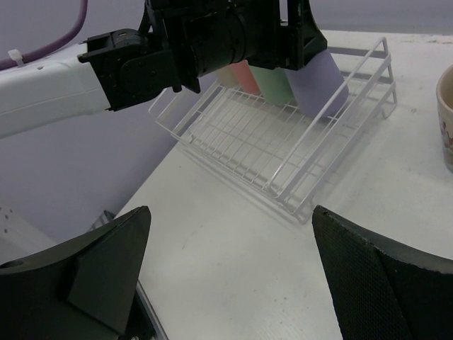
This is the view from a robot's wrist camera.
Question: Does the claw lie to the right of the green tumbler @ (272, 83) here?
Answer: no

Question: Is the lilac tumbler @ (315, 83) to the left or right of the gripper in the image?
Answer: right

